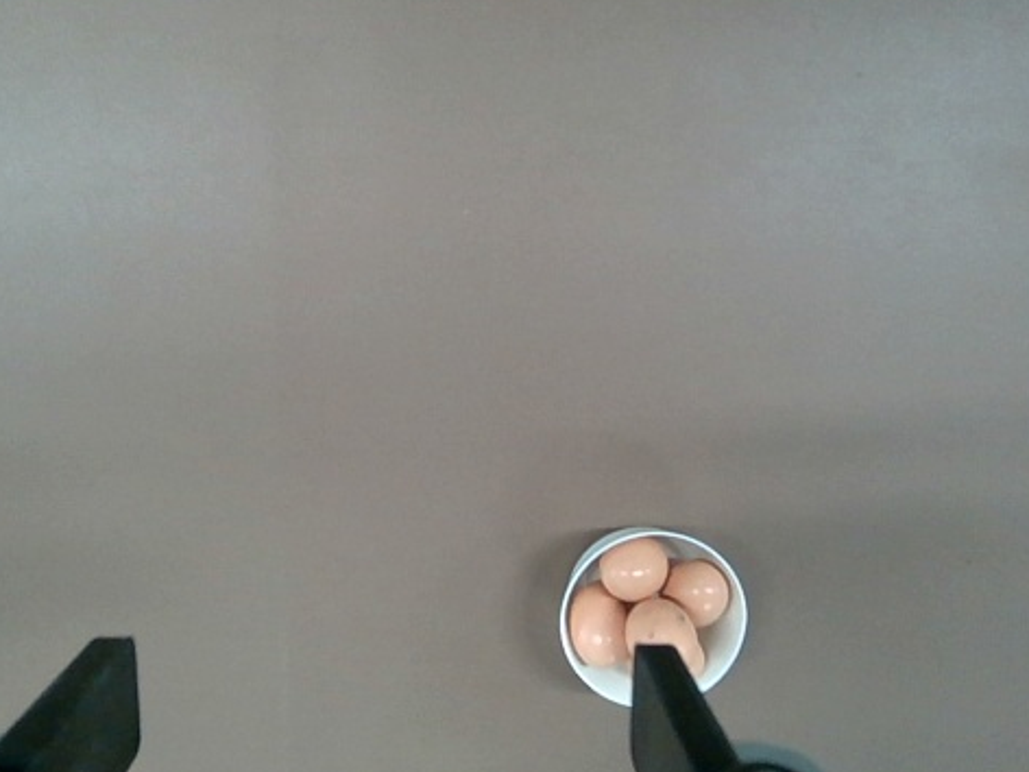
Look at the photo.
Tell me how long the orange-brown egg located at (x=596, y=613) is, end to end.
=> Approx. 1.9 inches.
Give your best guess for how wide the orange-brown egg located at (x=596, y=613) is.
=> Approx. 1.3 inches.
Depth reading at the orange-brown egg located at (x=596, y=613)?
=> Approx. 21.1 inches.
